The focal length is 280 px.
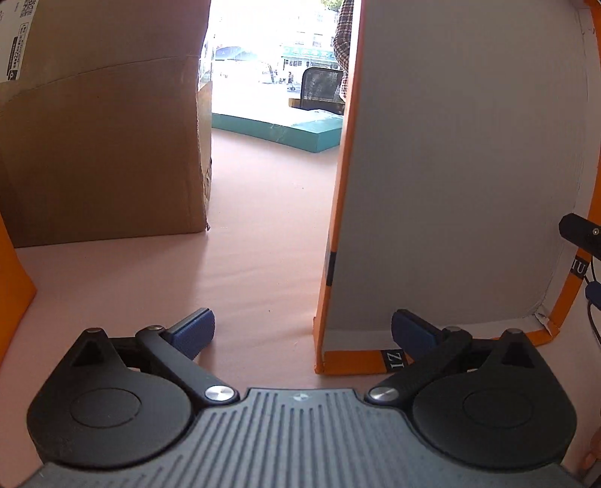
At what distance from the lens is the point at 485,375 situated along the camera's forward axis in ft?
0.19

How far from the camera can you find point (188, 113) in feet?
0.52

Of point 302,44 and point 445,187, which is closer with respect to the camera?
point 445,187

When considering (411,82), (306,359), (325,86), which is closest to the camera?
(411,82)

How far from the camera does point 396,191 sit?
113 millimetres

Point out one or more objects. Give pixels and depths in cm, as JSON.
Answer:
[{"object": "pale pink tabletop", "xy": [244, 262], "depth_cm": 20.9}, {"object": "plain brown cardboard carton", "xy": [101, 149], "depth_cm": 15.0}, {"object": "upright box lid", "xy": [450, 187], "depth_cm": 11.3}]

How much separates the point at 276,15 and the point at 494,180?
361.2 centimetres

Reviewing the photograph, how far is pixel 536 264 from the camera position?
0.15 metres

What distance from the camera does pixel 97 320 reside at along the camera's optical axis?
0.14 metres

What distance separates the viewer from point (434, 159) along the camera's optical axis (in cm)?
10.5

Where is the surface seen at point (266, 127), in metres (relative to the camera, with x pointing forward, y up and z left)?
(0.480, 0.215, 0.066)

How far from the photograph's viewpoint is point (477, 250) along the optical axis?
0.445 feet

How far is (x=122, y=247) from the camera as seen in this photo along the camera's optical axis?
0.20 m

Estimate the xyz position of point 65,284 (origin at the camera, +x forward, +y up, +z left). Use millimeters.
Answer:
(156, -30, 181)

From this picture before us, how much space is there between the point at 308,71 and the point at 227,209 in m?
1.38

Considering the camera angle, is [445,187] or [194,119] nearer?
[445,187]

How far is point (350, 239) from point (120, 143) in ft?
0.53

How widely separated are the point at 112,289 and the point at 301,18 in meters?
3.66
